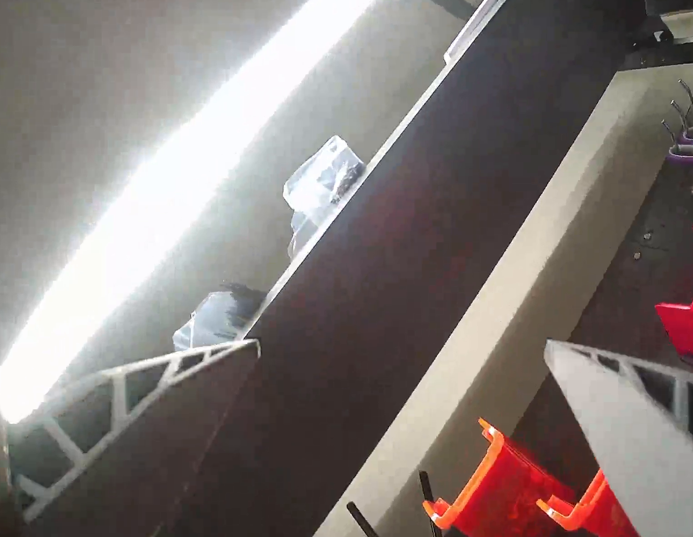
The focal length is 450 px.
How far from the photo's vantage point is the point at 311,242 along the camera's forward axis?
583 mm

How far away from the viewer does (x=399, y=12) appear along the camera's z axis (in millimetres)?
1043

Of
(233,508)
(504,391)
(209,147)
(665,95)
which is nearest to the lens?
(233,508)

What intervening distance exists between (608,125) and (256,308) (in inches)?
34.04

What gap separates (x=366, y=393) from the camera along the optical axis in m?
0.67

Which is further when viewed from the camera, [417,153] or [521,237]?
[521,237]

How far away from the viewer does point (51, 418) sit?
0.07 m

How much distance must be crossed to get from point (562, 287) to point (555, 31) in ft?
1.51

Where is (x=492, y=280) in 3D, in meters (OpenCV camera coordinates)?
(0.305, 0.029, 0.904)

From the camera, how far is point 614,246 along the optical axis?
73.0 centimetres

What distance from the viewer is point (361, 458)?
2.262 feet

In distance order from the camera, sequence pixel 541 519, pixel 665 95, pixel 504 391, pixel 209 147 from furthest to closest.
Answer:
pixel 665 95 > pixel 504 391 > pixel 209 147 > pixel 541 519

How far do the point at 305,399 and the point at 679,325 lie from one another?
465 millimetres

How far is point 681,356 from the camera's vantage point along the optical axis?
450 millimetres

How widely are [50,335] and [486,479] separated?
0.60m

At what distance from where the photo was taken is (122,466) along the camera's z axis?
0.243 feet

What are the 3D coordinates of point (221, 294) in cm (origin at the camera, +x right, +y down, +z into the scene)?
(-15.9, 3.5, 57.0)

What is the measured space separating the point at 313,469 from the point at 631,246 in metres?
0.56

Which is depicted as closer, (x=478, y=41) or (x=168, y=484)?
(x=168, y=484)

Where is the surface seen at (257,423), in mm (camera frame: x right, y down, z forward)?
(-118, 205, 595)

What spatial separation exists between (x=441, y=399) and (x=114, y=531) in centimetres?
81.6

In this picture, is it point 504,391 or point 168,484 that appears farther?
point 504,391

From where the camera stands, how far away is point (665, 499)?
67mm
